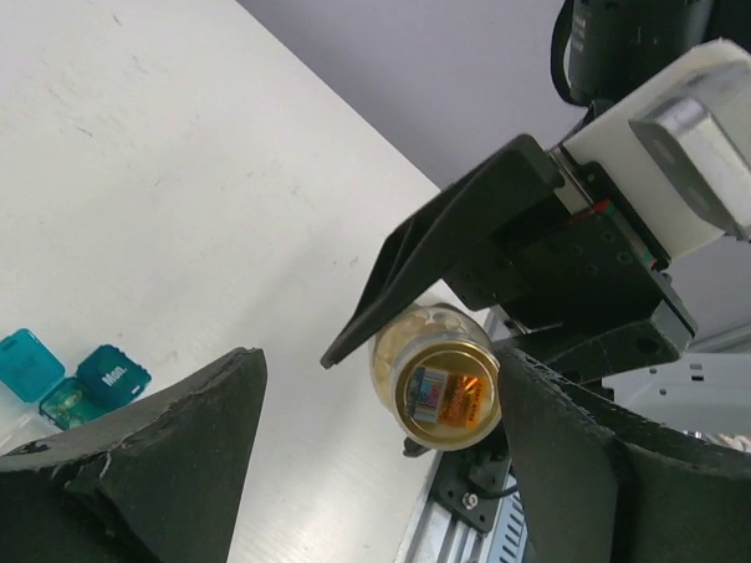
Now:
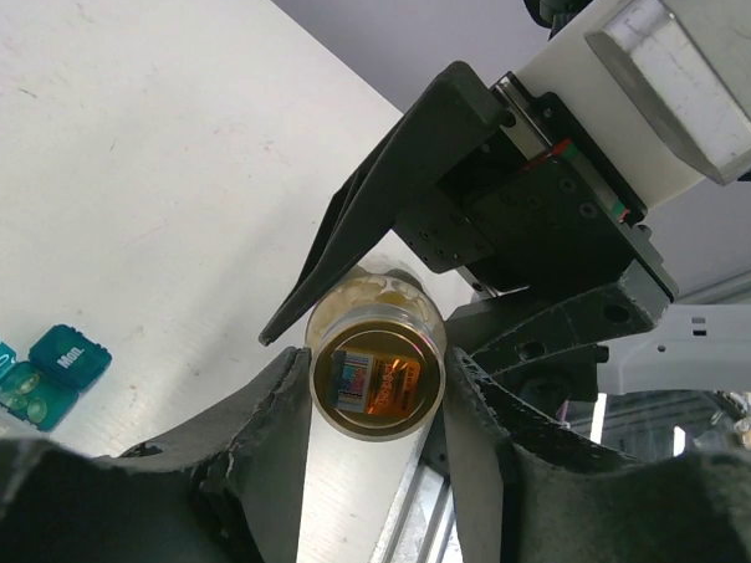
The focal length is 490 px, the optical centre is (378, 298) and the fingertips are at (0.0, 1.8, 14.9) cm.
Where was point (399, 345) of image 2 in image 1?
[469, 364]
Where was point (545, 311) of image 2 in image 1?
[583, 343]
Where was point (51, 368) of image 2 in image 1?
[95, 385]
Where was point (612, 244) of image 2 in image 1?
[643, 286]
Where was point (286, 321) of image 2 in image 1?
[351, 344]
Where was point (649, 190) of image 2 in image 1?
[673, 244]
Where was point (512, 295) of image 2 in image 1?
[544, 331]
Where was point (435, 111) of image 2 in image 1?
[503, 172]
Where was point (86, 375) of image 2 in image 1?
[126, 394]
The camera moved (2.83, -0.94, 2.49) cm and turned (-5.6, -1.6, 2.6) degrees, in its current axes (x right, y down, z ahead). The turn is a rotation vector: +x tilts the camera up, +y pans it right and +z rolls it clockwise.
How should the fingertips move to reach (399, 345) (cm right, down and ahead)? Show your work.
In image 1: (469, 364)
Lens distortion: small
Without the rotation = (469, 364) rotated by (5.6, 1.6, -2.6) degrees = (484, 311)
Parallax in x = 484 - 399 = 85 px
Pixels from centre = 484 - 378 = 106 px
Depth = (focal length * move right - pixels from centre * move ahead) / parallax = (490 * 2.83 - 106 * 2.49) / 85 = (1386.7 - 263.94) / 85 = 1122.76 / 85 = 13.2 cm
Right of the camera = (x - centre x) * depth / focal length = (399 - 378) * 13.2 / 490 = 0.6 cm
Down from the camera = (y - centre y) * depth / focal length = (345 - 298) * 13.2 / 490 = 1.3 cm
Offset = (right, down, depth) - fingertips = (0.6, 1.3, 13.2) - (0.0, 1.8, 14.9) = (0.6, -0.5, -1.7) cm
Between the fingers? maybe
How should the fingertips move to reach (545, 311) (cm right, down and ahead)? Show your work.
In image 1: (583, 343)
Lens distortion: small
Without the rotation = (583, 343) rotated by (5.6, 1.6, -2.6) degrees = (599, 286)
Parallax in x = 599 - 545 = 54 px
Pixels from centre = 599 - 378 = 221 px
Depth = (focal length * move right - pixels from centre * move ahead) / parallax = (490 * 2.83 - 221 * 2.49) / 54 = (1386.7 - 550.29) / 54 = 836.41 / 54 = 15.5 cm
Right of the camera = (x - centre x) * depth / focal length = (545 - 378) * 15.5 / 490 = 5.3 cm
Down from the camera = (y - centre y) * depth / focal length = (311 - 298) * 15.5 / 490 = 0.4 cm
Offset = (right, down, depth) - fingertips = (5.3, 0.4, 15.5) - (0.0, 1.8, 14.9) = (5.3, -1.4, 0.6) cm
Between the fingers? no
